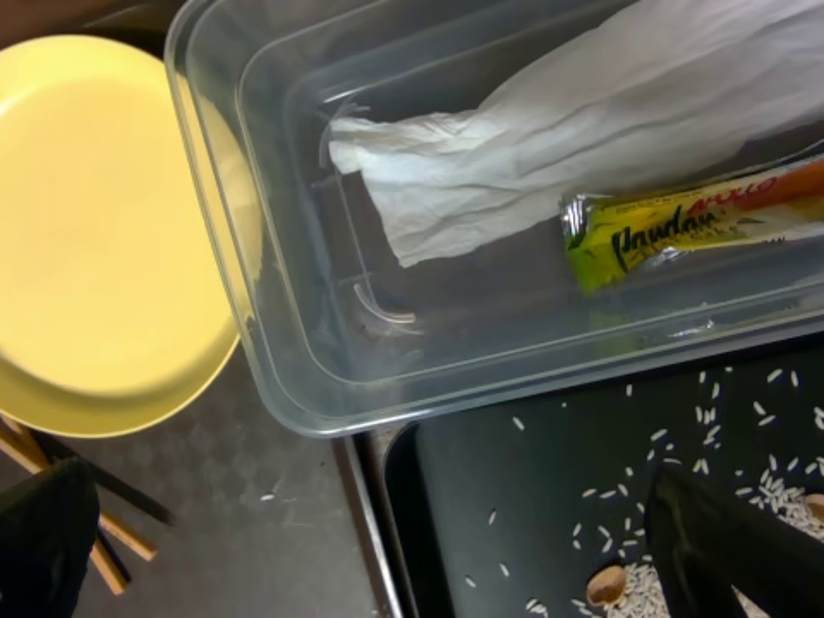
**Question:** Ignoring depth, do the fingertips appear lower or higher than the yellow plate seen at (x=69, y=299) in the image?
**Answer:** The fingertips are lower in the image.

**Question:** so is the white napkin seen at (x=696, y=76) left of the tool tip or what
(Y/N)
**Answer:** N

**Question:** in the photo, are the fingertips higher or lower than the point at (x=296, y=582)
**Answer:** The fingertips are higher in the photo.

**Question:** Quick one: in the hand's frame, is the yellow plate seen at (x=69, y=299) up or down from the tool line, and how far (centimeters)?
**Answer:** It's 4.3 centimeters down in the gripper's frame.

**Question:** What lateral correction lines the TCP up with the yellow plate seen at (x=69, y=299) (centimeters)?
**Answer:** Roughly 15.2 centimeters left.

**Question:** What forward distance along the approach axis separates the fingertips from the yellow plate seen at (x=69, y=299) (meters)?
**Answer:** Around 0.186 meters forward.

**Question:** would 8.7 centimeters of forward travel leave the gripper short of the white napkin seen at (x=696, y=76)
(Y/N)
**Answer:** Y

